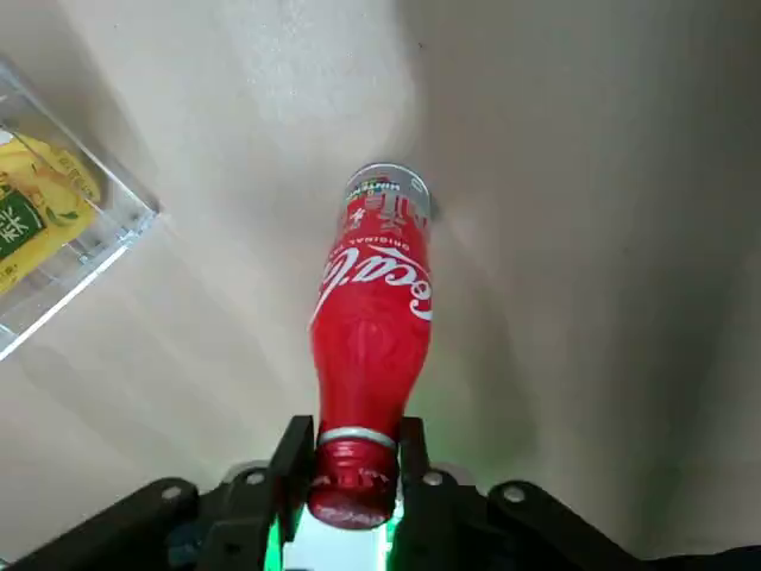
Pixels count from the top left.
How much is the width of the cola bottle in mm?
43 mm

